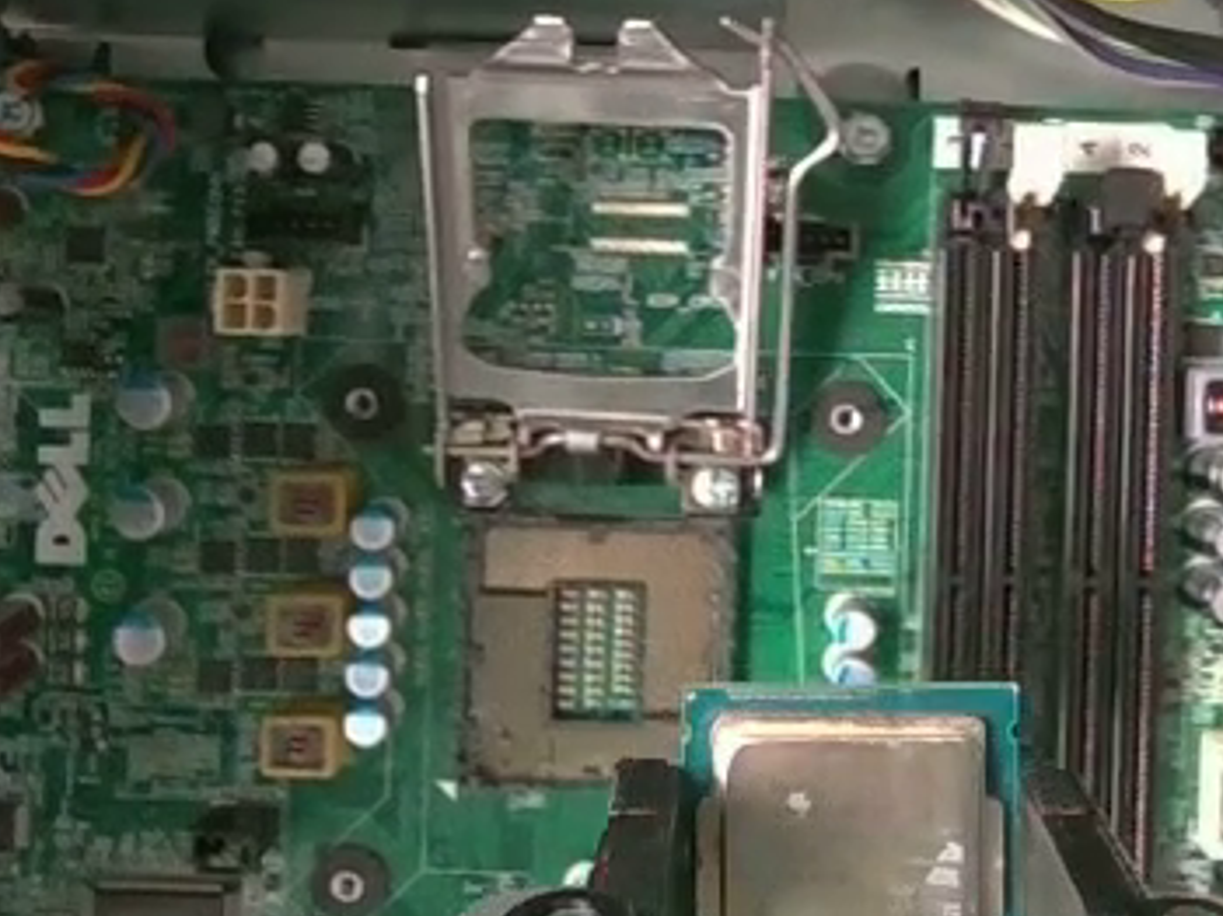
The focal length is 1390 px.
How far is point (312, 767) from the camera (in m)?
0.210
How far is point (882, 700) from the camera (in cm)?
15.8
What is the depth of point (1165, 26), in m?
0.212
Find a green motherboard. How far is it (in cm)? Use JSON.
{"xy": [854, 484], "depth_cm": 21.6}
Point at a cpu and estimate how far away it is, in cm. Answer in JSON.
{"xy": [843, 851], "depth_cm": 15.4}
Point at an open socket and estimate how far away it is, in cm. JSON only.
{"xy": [592, 638], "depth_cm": 21.3}
